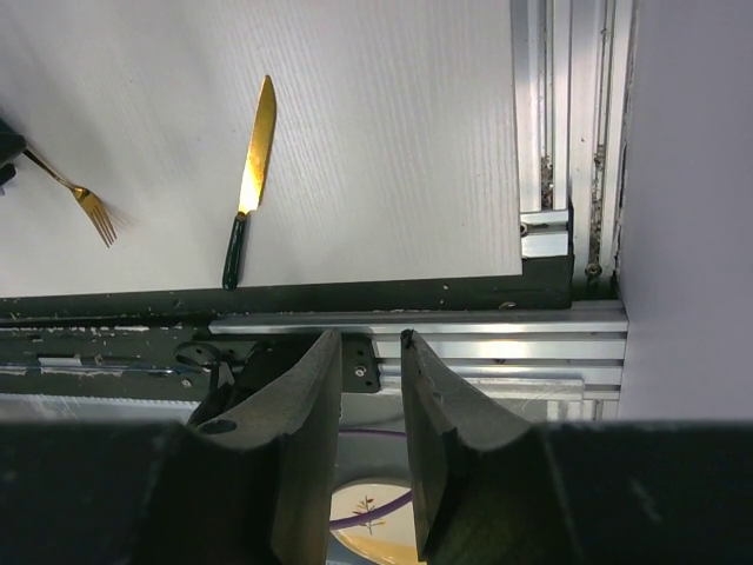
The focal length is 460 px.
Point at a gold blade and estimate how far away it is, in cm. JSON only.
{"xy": [260, 147], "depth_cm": 34.5}
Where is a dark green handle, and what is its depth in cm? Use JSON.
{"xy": [233, 258], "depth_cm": 40.4}
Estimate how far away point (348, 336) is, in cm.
43.2
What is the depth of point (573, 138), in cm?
33.5
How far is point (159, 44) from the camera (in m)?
0.32
